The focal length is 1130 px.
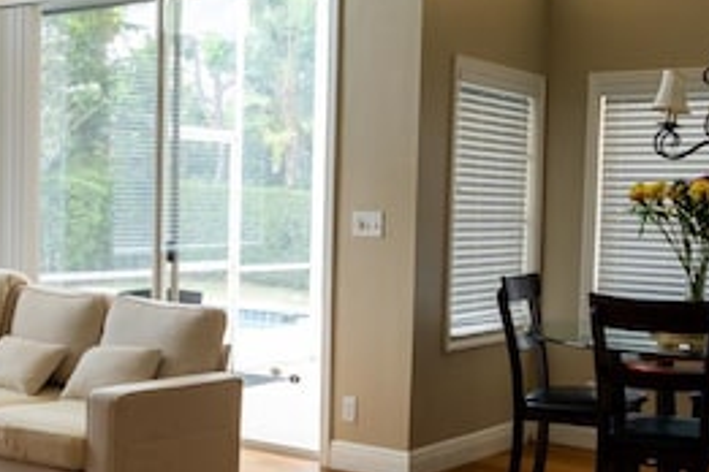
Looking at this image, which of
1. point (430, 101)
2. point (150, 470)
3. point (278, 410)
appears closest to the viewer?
point (150, 470)

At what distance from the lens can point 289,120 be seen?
621 centimetres

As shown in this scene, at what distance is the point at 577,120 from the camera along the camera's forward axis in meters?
6.11

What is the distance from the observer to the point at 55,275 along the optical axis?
656 cm

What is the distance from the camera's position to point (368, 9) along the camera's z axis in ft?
17.3

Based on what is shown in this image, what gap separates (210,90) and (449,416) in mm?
2184

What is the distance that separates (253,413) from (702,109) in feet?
9.27

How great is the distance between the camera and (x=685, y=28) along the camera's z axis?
5.76 m

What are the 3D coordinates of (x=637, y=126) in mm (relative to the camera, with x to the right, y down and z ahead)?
(1456, -565, 5968)

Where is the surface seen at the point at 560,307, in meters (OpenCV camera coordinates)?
(1.11, 0.39, 6.18)

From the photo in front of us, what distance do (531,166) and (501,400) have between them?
4.13 feet

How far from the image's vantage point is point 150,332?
14.8ft

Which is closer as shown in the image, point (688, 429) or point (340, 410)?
point (688, 429)

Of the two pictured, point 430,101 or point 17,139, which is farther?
point 17,139

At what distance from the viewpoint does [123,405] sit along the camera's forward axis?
154 inches

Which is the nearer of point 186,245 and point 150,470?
point 150,470

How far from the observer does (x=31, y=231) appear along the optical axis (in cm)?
663

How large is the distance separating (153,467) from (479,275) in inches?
88.7

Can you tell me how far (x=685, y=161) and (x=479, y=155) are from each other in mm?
1070

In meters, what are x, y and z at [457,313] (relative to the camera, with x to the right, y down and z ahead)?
(0.50, 0.38, 5.57)

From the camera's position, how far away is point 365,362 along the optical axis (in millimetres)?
5306

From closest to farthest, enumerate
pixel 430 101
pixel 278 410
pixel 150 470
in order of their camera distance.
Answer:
1. pixel 150 470
2. pixel 430 101
3. pixel 278 410

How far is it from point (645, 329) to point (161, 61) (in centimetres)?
314
